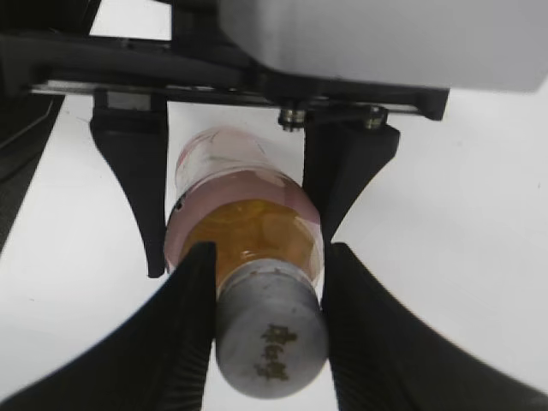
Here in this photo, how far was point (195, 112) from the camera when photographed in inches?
11.78

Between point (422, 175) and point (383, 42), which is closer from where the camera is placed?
point (383, 42)

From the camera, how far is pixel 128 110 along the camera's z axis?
0.431ft

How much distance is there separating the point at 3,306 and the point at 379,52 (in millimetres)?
346

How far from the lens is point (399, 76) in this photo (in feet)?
0.227

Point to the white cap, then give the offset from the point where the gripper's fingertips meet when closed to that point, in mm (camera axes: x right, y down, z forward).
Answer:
(272,347), offset (0, 11, -24)

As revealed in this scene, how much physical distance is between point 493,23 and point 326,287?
73mm

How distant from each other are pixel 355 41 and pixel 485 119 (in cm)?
32.0

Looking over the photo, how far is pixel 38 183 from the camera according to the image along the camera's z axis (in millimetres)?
295

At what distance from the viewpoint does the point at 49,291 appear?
12.44 inches

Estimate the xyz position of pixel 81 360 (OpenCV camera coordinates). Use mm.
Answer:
(-31, 27, 68)

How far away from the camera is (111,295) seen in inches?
12.82

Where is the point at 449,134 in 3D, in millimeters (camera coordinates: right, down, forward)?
(140, -45, 340)

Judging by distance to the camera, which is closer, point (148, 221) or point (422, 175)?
point (148, 221)

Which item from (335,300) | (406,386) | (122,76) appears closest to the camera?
(406,386)

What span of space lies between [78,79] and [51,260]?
229 millimetres

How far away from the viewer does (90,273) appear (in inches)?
12.51

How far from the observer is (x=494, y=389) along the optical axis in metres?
0.059
